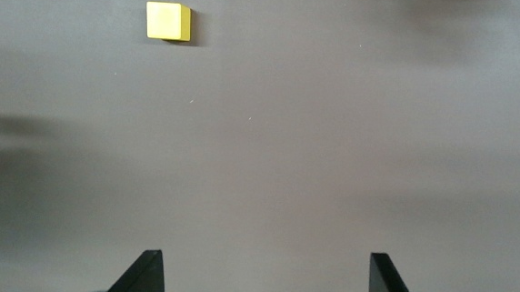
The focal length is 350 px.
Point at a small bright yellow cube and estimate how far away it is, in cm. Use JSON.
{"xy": [168, 18], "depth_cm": 50.3}
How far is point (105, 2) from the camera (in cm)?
54.7
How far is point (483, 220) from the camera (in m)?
0.595
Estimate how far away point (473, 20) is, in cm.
53.6
